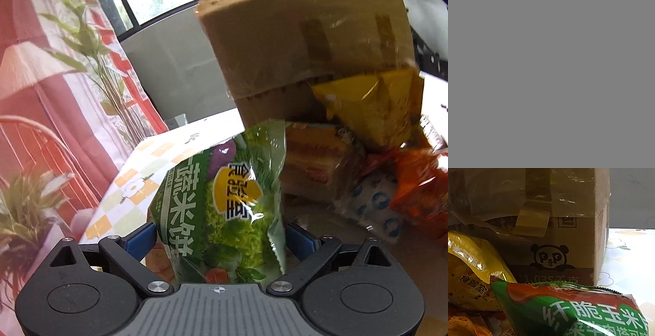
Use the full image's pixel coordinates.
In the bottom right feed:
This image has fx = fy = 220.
Of point [465, 294] and the box at [509, 187], the more distant from the viewpoint is the box at [509, 187].
Of point [607, 317] and the yellow bag at [468, 270], the one with the larger depth is the yellow bag at [468, 270].
Of point [653, 170] and point [636, 245], the one in front from the camera's view is point [636, 245].
Seen from the camera, point [503, 213] lies at a depth of 26.2 cm.
In terms of distance to the camera, between point [558, 290] and point [454, 256] the larger belongs to point [454, 256].
